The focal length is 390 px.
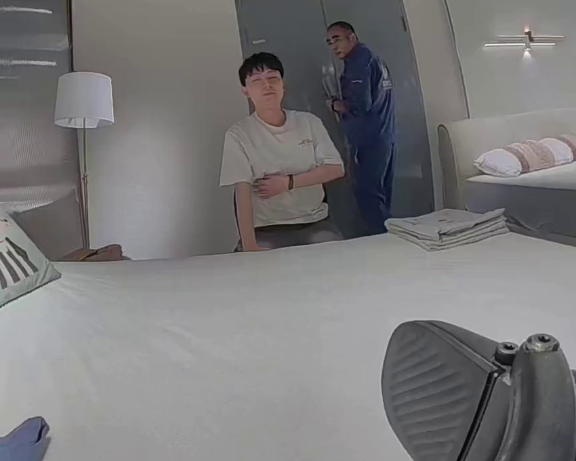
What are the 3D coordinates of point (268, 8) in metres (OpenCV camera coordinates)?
(-0.094, -1.706, 2.654)

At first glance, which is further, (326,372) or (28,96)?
(28,96)

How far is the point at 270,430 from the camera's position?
420 millimetres

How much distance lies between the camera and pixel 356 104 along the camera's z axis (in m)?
2.307

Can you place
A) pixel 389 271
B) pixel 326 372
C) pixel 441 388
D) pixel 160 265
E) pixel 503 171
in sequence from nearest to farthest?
pixel 441 388
pixel 326 372
pixel 389 271
pixel 160 265
pixel 503 171

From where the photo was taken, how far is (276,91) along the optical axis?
4.859 ft

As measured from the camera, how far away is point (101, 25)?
8.032 feet

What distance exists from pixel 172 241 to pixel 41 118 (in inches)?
50.37

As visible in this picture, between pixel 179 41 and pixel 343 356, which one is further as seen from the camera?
pixel 179 41

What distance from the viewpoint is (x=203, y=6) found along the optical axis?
2566 mm

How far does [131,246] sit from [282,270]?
6.434ft

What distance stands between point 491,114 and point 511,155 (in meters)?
0.678

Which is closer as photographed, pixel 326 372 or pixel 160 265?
pixel 326 372

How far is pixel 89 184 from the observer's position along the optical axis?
2581mm

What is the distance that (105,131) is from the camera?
2560 millimetres

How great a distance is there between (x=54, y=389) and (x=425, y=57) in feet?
10.863

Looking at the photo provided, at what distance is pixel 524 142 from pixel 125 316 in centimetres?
309.7

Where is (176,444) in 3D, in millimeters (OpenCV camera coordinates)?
(-109, 249, 391)

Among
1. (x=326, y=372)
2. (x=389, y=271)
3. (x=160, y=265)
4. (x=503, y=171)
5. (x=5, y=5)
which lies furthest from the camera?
(x=503, y=171)

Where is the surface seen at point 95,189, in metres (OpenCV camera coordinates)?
(-1.412, -0.269, 2.594)

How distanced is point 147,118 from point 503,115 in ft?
9.636

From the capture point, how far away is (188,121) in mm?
2667

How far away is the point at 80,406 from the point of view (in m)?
0.442
